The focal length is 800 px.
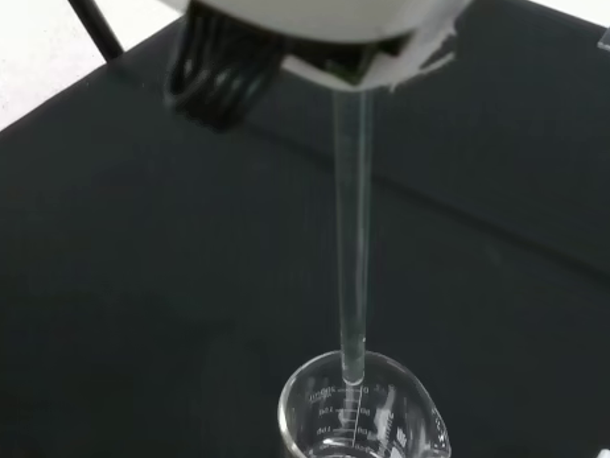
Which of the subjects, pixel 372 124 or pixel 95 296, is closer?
pixel 95 296

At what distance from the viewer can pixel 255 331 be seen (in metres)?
0.494

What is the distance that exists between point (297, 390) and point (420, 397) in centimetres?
5.5

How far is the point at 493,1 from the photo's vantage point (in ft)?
2.668

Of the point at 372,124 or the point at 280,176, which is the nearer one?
the point at 280,176

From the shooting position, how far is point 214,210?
1.870 ft

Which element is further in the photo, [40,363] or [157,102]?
[157,102]

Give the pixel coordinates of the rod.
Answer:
(351, 250)

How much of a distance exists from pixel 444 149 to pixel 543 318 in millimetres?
178

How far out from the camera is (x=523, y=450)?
0.443 meters

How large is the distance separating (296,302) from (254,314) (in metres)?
0.028

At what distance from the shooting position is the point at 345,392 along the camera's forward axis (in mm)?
379

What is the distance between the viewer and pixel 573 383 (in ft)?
1.566

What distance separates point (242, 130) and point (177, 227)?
11.9 cm

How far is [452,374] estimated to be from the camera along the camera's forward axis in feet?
1.568

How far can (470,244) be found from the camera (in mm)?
559

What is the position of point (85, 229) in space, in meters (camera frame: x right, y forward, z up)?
(-0.146, 0.550, 0.000)

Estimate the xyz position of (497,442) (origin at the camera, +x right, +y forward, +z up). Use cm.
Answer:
(10.8, 44.6, -12.0)
